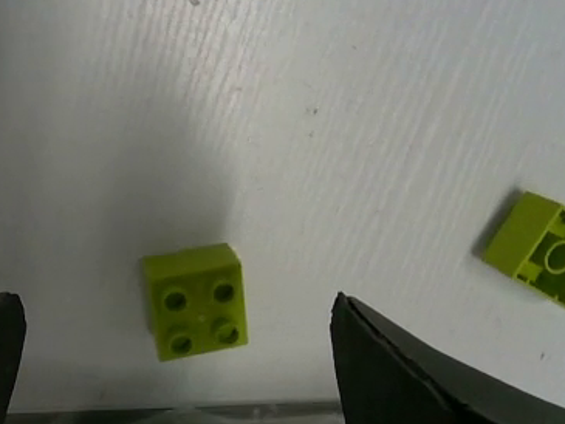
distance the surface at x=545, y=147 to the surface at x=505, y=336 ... 0.081m
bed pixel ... no bed in view
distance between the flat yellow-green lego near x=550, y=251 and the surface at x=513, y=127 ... 0.048m
